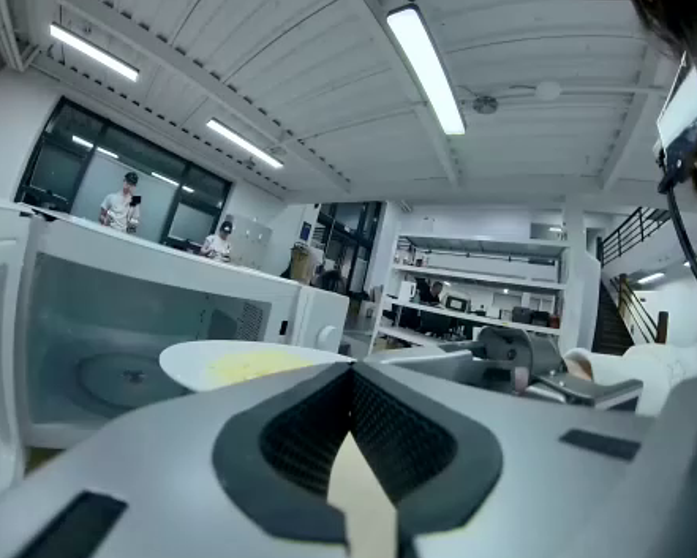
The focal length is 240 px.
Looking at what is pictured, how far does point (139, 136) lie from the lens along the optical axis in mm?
2553

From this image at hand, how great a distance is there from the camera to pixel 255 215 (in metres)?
4.055

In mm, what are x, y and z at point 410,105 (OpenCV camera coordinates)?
(589, -1633, 1866)

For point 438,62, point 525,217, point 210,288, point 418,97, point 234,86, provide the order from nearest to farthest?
point 210,288
point 438,62
point 418,97
point 234,86
point 525,217

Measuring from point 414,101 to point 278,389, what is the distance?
7.307 feet

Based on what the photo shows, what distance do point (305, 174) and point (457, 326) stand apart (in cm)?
320.8

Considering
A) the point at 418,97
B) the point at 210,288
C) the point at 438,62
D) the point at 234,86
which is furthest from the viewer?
the point at 234,86

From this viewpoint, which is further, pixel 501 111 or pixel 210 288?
pixel 501 111

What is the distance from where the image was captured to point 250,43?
138.1 cm

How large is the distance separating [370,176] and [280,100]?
69.47 inches

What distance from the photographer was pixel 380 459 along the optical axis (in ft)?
0.285

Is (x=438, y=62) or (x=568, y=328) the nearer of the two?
(x=438, y=62)

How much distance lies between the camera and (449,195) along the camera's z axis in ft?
9.855

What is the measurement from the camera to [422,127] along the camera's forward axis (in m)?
2.122

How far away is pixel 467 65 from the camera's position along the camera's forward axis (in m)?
1.275

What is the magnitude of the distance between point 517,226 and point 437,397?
3890 mm

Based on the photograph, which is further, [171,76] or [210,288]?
[171,76]

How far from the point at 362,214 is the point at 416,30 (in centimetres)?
321.1

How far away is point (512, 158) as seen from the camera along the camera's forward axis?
2171mm

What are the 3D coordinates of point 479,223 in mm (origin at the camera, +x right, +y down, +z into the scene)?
(1999, -808, 3287)

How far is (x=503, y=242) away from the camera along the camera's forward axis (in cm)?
222.1

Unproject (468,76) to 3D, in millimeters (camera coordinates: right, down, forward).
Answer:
(963, -1577, 1371)

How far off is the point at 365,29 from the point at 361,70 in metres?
0.406
